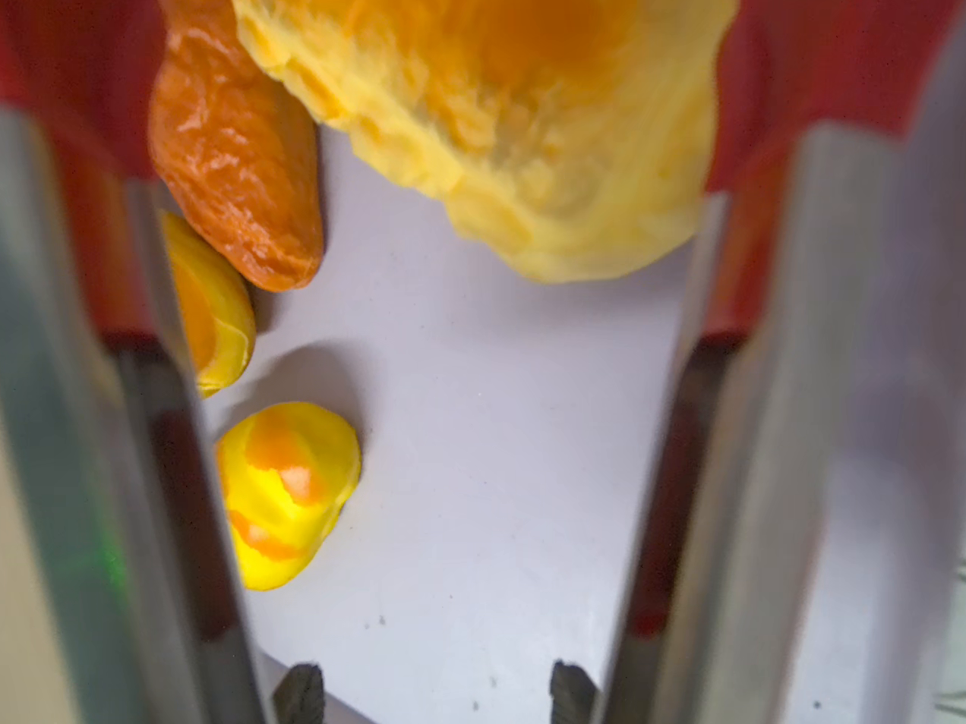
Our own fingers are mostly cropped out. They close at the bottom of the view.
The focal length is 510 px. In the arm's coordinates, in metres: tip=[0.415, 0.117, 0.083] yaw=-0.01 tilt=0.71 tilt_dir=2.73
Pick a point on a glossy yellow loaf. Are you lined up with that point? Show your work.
Glossy yellow loaf: at (516, 82)
Spot straight below the gripper: (573, 554)
Gap right in the image ~ 0.004 m
Gap up in the image ~ 0.101 m
Image right, in the arm's axes = (cos(yaw), sin(yaw)) = (cos(-0.01), sin(-0.01)) = (1.000, -0.010)
Image up, in the arm's axes = (-sin(yaw), cos(yaw)) = (0.010, 1.000)
Move = gap right * image right + gap up * image up = 0.004 * (1.000, -0.010) + 0.101 * (0.010, 1.000) = (0.005, 0.101) m
Target = tip + move = (0.415, 0.117) + (0.005, 0.101) = (0.420, 0.218) m
Distance to move = sqrt(0.005**2 + 0.101**2) = 0.101 m
Lined up (within 0.02 m)? 0.101 >= 0.02, so no
